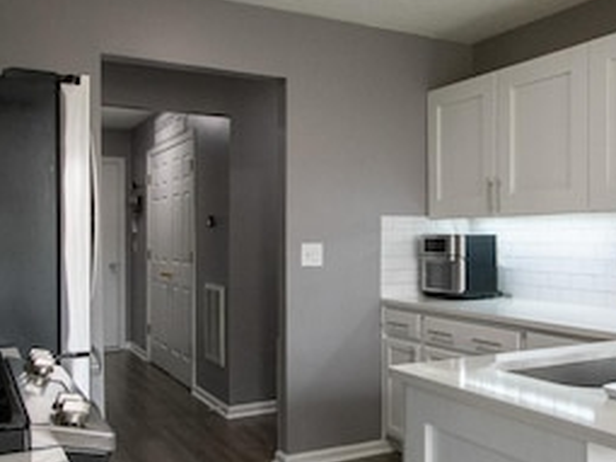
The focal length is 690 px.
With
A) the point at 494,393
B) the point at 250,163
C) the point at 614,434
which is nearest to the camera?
the point at 614,434

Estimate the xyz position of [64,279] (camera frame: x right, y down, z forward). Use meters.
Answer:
(-0.72, 0.15, 2.15)

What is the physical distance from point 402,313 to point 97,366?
1.87 meters

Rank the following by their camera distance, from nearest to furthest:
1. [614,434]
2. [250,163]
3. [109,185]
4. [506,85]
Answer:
[614,434] < [506,85] < [250,163] < [109,185]

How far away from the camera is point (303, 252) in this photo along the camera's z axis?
373cm

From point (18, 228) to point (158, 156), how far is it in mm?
4670

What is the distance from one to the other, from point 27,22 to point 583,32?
2622 millimetres

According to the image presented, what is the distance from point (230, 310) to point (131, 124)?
3.39 m

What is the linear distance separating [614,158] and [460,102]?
3.75 ft

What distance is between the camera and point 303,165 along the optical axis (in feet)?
12.3

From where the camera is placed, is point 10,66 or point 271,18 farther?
point 271,18

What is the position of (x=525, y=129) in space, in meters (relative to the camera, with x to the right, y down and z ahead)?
(1.10, -0.51, 3.35)

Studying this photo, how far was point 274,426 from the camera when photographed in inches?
179

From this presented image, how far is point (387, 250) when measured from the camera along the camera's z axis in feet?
13.0

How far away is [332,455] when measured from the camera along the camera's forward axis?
148 inches

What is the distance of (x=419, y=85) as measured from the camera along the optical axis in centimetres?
408

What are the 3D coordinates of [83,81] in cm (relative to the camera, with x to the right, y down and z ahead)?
(-68, -46, 222)

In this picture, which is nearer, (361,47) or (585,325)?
(585,325)

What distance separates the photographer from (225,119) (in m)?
4.99

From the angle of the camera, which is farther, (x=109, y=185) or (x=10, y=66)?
(x=109, y=185)

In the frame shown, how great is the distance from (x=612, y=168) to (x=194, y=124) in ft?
11.4

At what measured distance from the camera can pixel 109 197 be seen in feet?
24.8

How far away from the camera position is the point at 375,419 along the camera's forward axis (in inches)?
153
